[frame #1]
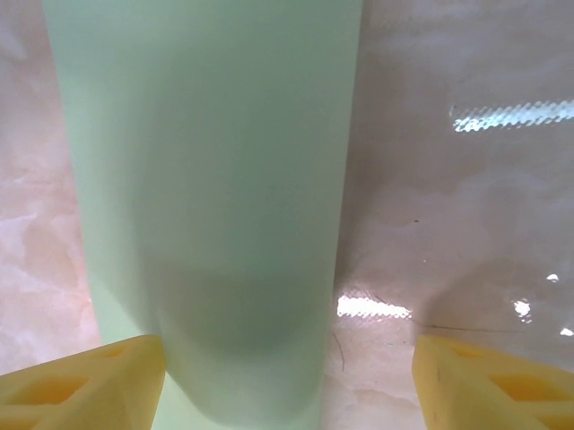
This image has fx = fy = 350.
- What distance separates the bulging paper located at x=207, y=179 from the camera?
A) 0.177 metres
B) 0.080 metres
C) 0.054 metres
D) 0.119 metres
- B)
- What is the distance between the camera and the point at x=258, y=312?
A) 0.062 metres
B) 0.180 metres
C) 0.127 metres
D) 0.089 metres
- D)
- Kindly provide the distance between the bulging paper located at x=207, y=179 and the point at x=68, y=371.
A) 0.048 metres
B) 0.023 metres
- A)
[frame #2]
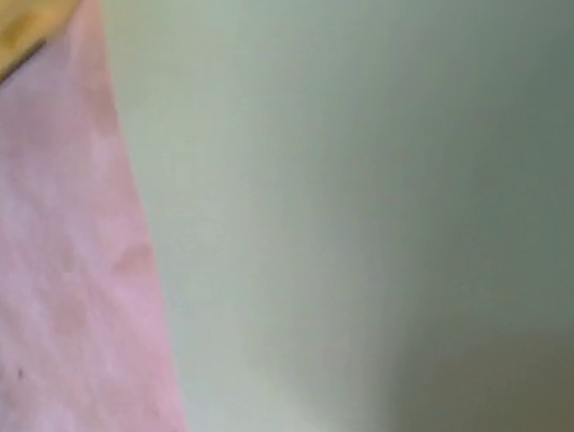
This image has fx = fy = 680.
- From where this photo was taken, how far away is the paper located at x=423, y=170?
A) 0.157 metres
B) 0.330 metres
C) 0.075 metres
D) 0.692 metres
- C)
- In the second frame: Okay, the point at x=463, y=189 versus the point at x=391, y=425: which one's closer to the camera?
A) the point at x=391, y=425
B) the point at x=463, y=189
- B)
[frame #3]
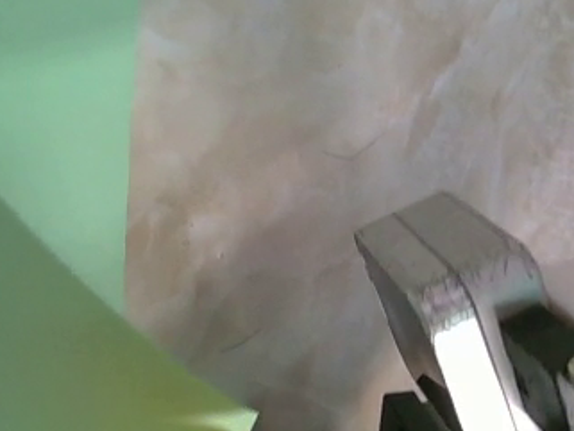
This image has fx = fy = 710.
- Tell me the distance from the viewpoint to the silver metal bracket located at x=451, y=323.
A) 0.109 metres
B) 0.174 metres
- A)
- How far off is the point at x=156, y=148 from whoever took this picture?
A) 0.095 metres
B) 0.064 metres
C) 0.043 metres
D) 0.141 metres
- D)
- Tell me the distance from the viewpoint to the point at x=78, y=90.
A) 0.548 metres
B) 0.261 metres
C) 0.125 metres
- C)
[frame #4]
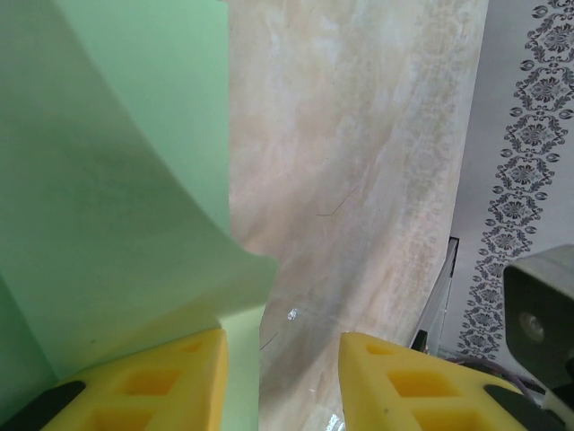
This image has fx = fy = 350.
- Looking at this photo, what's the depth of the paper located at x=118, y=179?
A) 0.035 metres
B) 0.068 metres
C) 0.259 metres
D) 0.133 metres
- B)
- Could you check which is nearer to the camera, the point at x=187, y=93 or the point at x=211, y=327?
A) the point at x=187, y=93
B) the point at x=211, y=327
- A)
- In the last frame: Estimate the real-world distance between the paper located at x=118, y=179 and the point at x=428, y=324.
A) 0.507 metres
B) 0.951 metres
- A)
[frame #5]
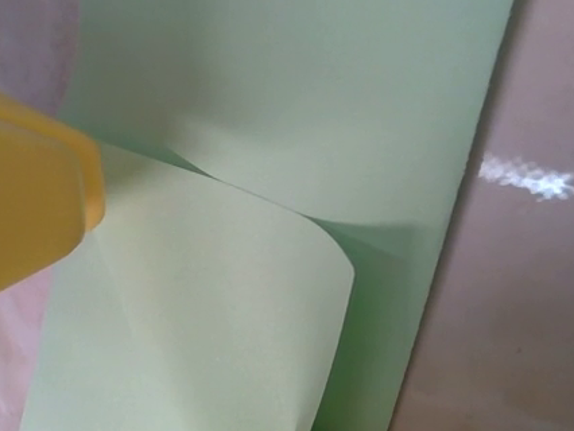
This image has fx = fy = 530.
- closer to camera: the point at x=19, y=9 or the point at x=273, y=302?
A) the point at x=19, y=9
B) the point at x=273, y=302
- B)
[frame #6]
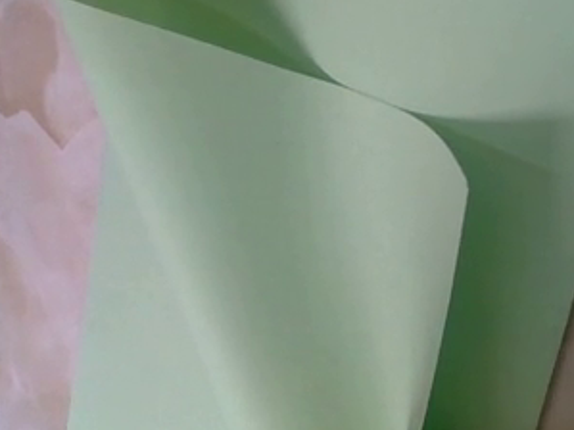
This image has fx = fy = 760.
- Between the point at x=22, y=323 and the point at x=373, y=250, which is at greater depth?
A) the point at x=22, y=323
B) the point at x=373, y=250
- A)
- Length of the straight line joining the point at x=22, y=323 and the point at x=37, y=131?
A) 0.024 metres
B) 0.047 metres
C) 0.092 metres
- B)
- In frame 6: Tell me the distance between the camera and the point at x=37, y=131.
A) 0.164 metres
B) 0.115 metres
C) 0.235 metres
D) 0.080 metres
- A)
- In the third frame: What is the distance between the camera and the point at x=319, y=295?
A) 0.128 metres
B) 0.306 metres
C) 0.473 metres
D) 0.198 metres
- D)
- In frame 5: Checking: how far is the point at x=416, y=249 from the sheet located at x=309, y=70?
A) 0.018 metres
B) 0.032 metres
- B)
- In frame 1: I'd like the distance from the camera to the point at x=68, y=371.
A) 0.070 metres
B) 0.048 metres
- A)
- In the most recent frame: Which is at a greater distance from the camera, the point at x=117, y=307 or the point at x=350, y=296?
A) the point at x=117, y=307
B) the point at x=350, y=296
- A)
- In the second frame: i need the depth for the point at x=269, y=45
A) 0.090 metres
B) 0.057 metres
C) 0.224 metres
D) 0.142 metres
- A)
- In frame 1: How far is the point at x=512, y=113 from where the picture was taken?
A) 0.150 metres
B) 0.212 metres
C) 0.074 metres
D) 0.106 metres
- C)
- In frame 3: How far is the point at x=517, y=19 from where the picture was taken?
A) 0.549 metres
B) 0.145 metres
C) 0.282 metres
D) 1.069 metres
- C)
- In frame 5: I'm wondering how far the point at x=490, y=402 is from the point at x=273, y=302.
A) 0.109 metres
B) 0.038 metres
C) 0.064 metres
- B)
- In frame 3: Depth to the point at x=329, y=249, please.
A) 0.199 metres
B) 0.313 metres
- A)
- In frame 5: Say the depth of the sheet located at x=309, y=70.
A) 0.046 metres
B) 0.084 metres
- B)
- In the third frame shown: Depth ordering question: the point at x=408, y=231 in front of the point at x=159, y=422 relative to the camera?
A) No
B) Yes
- A)
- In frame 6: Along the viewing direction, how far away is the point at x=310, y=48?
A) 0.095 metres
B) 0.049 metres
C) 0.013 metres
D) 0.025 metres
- A)
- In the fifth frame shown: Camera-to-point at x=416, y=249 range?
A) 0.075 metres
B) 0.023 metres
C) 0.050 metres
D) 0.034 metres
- A)
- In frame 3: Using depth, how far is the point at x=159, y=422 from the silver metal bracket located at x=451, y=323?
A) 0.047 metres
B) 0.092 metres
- A)
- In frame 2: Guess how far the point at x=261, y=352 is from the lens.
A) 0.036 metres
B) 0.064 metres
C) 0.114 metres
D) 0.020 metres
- C)
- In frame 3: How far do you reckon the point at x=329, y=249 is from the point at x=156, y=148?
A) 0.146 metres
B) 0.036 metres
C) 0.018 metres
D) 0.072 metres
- D)
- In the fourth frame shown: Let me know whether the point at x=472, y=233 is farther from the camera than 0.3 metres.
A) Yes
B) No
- A)
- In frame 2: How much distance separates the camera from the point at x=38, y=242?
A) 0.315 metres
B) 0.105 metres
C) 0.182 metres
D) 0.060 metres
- C)
